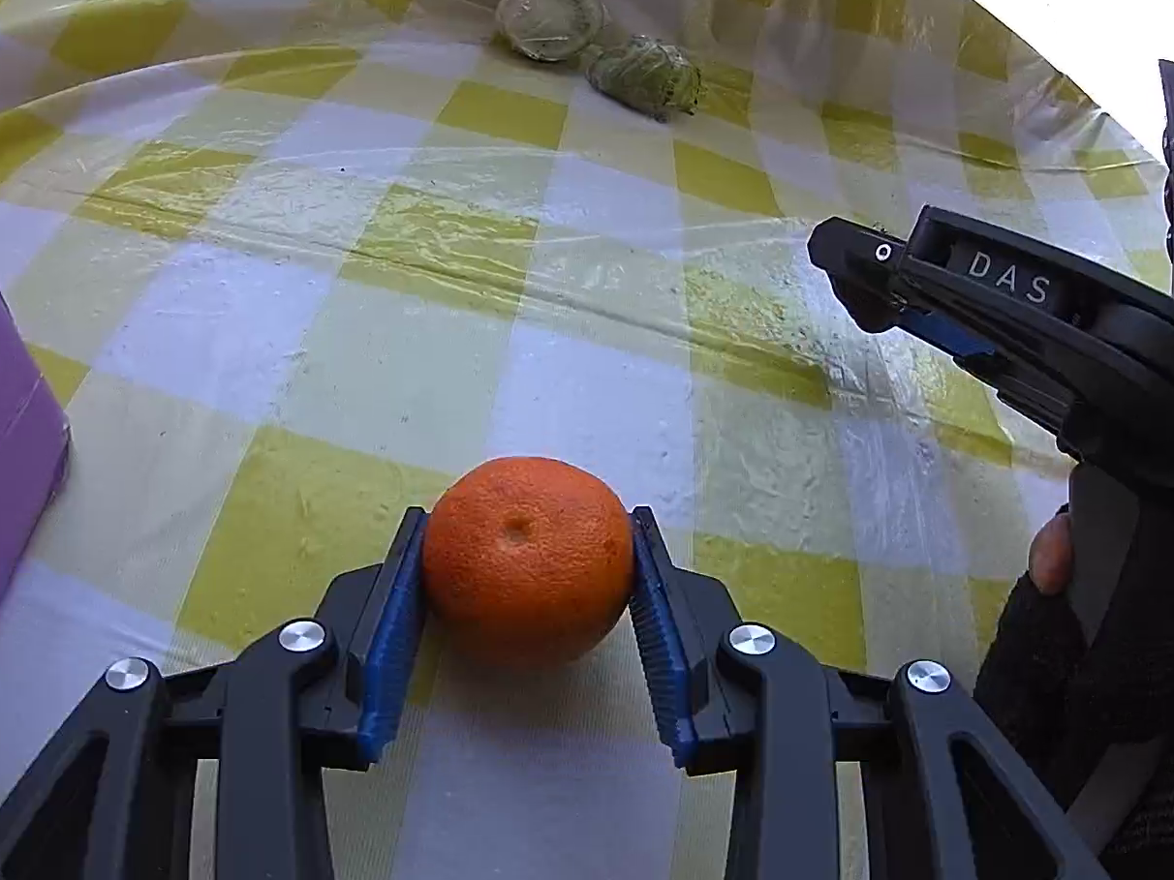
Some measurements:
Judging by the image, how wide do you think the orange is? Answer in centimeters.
~3.8 cm
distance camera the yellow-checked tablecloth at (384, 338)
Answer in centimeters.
~16.4 cm
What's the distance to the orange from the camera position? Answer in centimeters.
~9.7 cm
